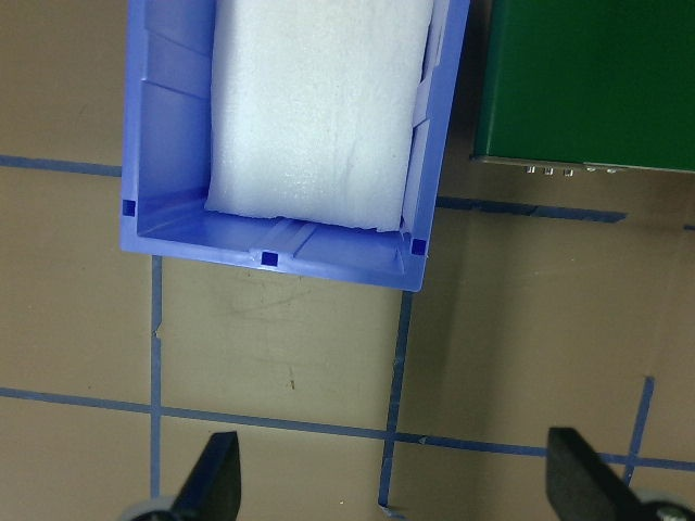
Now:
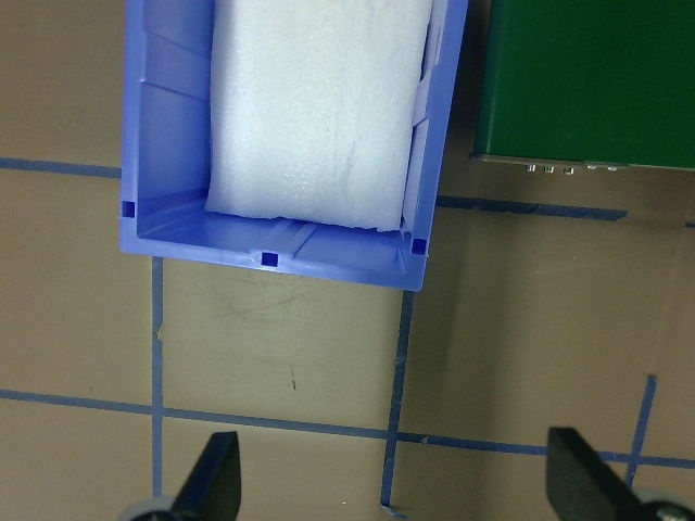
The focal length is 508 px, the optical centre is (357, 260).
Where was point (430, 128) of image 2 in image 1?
[431, 129]
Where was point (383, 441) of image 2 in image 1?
[382, 441]
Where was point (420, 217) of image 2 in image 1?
[420, 218]
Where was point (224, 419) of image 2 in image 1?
[223, 418]
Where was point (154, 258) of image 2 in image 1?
[154, 257]
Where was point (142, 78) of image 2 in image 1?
[144, 77]
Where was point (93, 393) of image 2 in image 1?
[92, 392]
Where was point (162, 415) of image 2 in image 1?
[160, 414]
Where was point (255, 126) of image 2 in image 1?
[256, 126]
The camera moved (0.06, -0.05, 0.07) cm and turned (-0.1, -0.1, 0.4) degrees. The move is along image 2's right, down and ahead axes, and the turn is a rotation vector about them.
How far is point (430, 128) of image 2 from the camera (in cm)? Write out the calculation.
In image 1: (431, 129)
Lens distortion: small
Corrected for the turn = (431, 129) rotated by (0.1, 0.1, -0.4) degrees = (431, 128)
Disparity in x = 431 - 430 = 1 px, too small to triangulate
Estimated depth ~ 31.7 cm
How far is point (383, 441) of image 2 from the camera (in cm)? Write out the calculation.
In image 1: (382, 441)
Lens distortion: small
Corrected for the turn = (382, 441) rotated by (0.1, 0.1, -0.4) degrees = (384, 440)
Disparity in x = 384 - 383 = 1 px, too small to triangulate
Estimated depth ~ 52.8 cm
